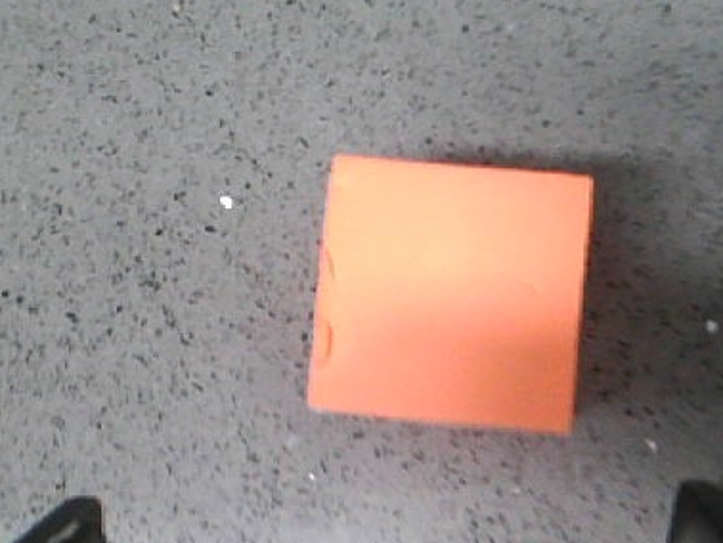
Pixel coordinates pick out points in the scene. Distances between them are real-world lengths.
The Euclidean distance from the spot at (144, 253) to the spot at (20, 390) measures 5.6cm.
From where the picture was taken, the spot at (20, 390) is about 28.7cm away.
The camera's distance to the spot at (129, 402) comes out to 28.3cm.
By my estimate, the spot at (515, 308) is 21.3cm from the camera.
